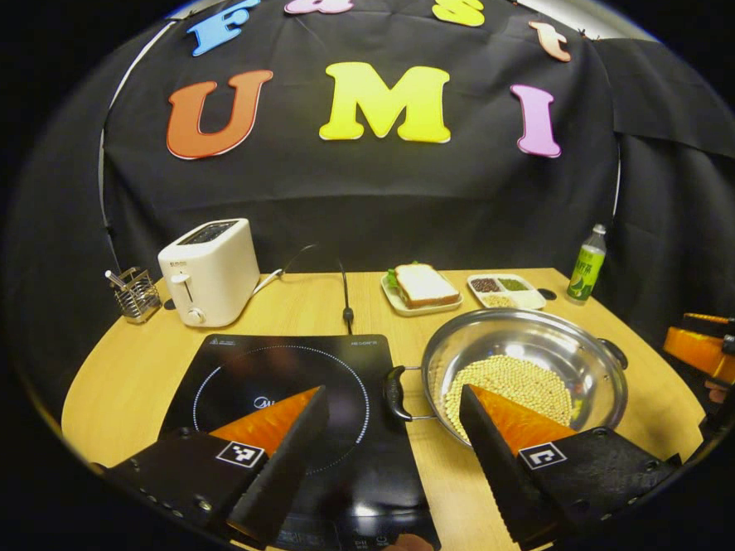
Tell me the distance from the camera to the surface at [565, 128]. I need it in cm.
Answer:
54
Tell me the distance from the camera to the surface at [396, 244]. I need it in cm.
Answer:
70
Tell me the distance from the camera to the surface at [540, 139]. I need it in cm.
Answer:
57
Tell me the distance from the camera to the surface at [576, 393]. I need it in cm.
Answer:
23
Tell me the distance from the camera to the surface at [338, 449]. I need it in cm.
Answer:
19
